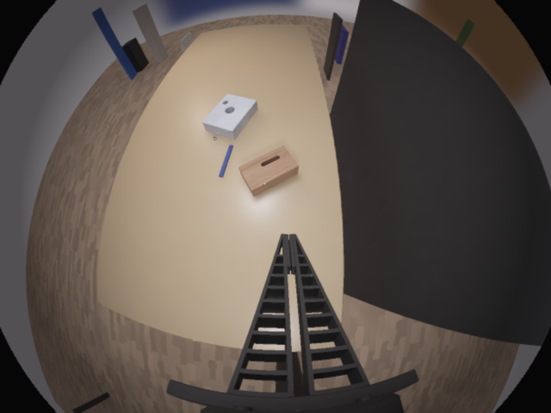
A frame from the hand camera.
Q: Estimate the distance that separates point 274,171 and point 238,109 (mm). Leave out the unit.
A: 192
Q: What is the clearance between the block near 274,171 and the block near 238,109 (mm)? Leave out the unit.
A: 91
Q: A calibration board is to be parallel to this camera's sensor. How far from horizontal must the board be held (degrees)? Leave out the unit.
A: 18
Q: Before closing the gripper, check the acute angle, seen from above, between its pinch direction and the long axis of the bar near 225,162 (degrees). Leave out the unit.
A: 81
